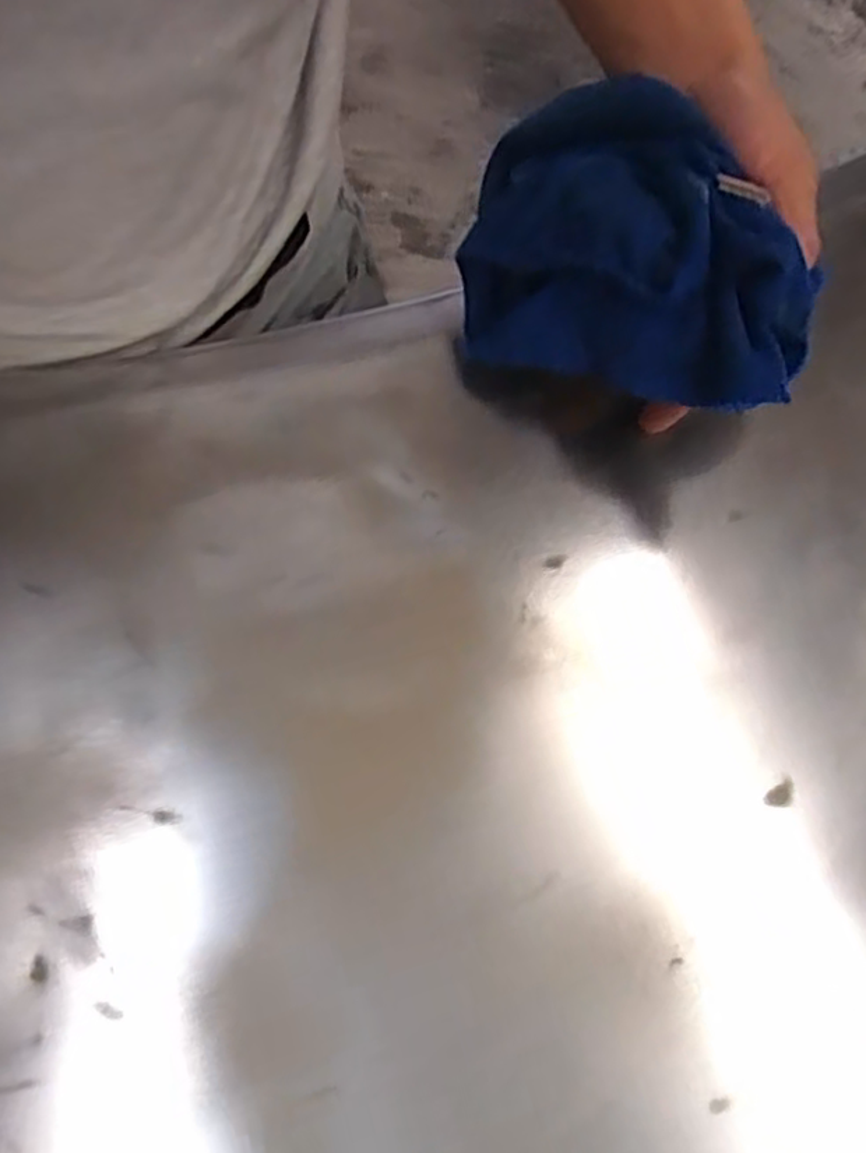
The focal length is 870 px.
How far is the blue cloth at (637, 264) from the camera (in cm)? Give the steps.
Opposite edges: (458, 270), (821, 270)
Real size ~ 15.4 cm
Apparent size = 821 - 458 = 363 px
Depth = focal length * real size / apparent size = 870 * 15.4 / 363 = 36.9 cm
